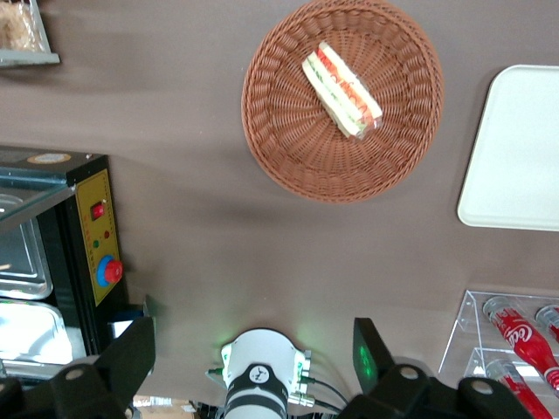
How wide is the sandwich at (342, 90) from the gripper's point of view? Tell me briefly. Answer: About 54 mm, judging by the image.
Depth of the sandwich at (342, 90) from the viewer? Tell me briefly. Answer: Somewhere near 449 mm.
How far does the round reddish-brown wicker basket at (288, 131) lie from the point of view of this shot? Answer in a sentence. Answer: That's 557 mm.
Need depth of the flat cream tray at (520, 147) from the camera. Tell me briefly. Answer: Somewhere near 555 mm.
